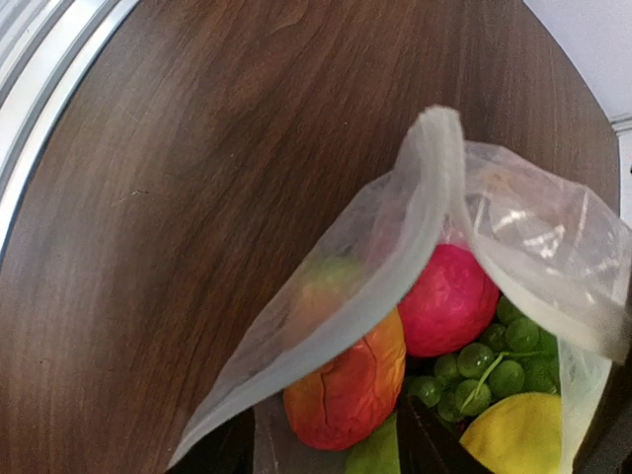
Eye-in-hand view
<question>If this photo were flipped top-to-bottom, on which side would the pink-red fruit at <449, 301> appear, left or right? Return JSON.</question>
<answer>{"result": "right"}</answer>
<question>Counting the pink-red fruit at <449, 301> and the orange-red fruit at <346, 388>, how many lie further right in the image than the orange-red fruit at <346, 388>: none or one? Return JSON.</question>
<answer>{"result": "one"}</answer>
